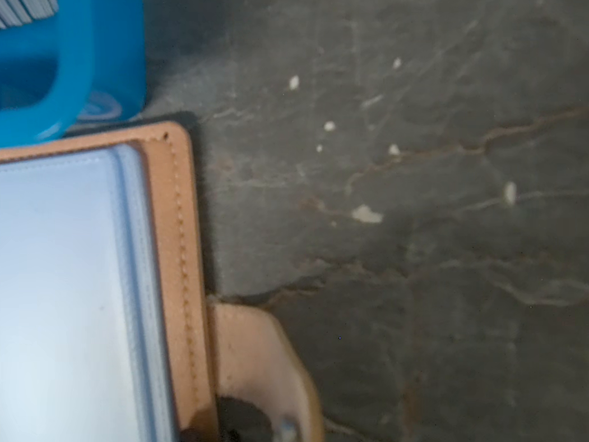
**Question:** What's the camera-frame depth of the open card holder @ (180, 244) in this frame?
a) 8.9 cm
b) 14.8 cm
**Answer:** a) 8.9 cm

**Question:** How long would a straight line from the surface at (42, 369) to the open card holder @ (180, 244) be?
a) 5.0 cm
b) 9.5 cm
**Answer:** a) 5.0 cm

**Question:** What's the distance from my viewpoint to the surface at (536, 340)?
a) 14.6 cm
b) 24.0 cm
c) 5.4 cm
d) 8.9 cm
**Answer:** d) 8.9 cm

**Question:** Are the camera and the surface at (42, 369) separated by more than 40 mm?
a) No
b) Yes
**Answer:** b) Yes

